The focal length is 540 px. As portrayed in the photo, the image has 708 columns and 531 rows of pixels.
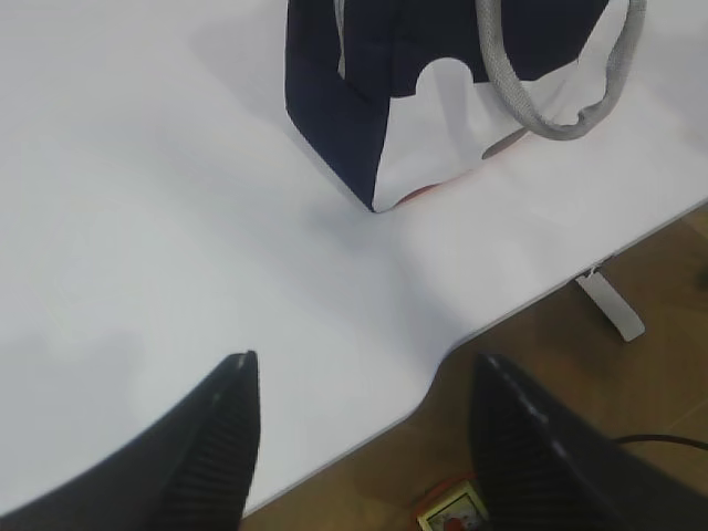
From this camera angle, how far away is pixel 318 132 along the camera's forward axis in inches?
18.19

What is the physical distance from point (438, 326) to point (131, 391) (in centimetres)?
22.5

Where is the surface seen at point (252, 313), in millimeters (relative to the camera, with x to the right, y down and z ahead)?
(-77, 50, 415)

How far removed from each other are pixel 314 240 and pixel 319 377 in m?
0.115

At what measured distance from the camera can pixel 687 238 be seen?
4.352 ft

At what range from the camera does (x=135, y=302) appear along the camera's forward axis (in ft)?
1.369

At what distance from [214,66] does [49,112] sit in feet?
0.521

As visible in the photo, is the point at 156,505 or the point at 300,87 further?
the point at 300,87

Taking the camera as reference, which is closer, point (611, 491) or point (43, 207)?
point (611, 491)

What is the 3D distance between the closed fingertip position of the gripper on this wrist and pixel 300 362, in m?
0.284

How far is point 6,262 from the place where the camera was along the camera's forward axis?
0.432m

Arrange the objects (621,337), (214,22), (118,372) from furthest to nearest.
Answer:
(621,337) > (214,22) > (118,372)

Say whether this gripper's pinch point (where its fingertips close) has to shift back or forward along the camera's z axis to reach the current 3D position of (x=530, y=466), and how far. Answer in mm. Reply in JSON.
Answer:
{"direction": "back", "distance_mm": 35}

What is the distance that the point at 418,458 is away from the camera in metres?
1.055

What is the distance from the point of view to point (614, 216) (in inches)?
18.49

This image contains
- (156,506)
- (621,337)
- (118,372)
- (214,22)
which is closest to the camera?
(156,506)

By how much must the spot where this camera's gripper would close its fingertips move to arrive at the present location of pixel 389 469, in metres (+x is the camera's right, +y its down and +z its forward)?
(0.066, 0.387, 0.923)

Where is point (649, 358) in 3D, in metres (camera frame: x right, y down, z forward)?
(0.629, 0.236, 1.168)

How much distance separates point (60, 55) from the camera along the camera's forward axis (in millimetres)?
554

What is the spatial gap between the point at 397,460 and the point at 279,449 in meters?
0.750

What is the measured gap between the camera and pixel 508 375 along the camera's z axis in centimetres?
10.3

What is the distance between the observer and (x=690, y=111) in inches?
21.06

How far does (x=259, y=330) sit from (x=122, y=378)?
3.93 inches

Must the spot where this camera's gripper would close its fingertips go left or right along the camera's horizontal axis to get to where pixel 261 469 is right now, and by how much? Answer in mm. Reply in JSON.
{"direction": "left", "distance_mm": 63}

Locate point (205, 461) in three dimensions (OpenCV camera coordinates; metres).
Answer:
(-0.023, 0.032, 0.083)

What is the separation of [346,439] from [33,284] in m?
0.267

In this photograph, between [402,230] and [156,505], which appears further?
[402,230]
